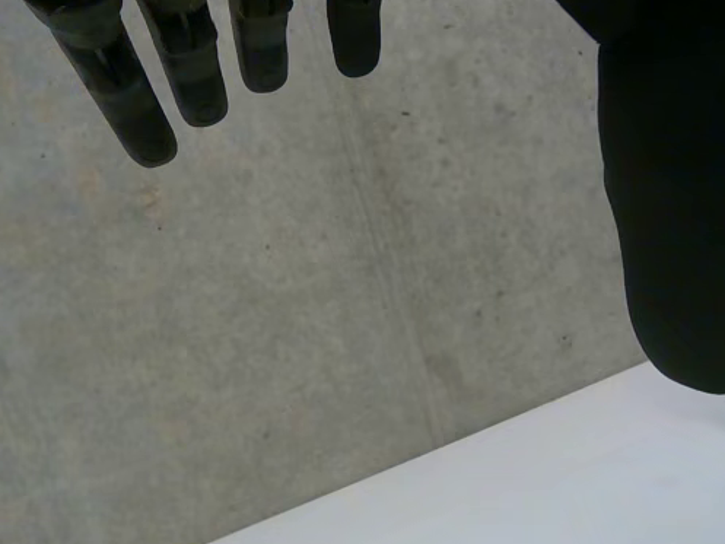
1. Taking 100 centimeters as the threshold, is pixel <317, 400> beyond it from the camera? (Y/N)
N.
2. Taking 40 centimeters as the threshold, is pixel <603, 426> beyond it from the camera? (Y/N)
Y.
3. Taking 200 centimeters as the threshold, is pixel <254, 309> beyond it from the camera? (Y/N)
N.
4. Taking 90 centimeters as the threshold, is pixel <420, 517> beyond it from the camera? (Y/N)
N.
5. Taking 100 centimeters as the threshold, is pixel <660, 479> beyond it from the camera? (Y/N)
N.
